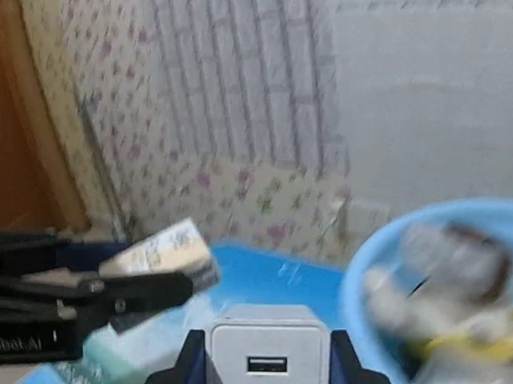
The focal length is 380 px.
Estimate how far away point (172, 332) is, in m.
0.352
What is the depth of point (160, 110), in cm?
118.0
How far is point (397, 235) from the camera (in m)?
0.274
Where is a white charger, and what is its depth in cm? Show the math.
Location: (264, 351)
Edges: (207, 351), (330, 351)
Size in the image = 330 - 207 = 123 px
Real size: about 3.7 cm
Distance = focal length * real size / size in the image = 380 * 3.7 / 123 = 11.4 cm
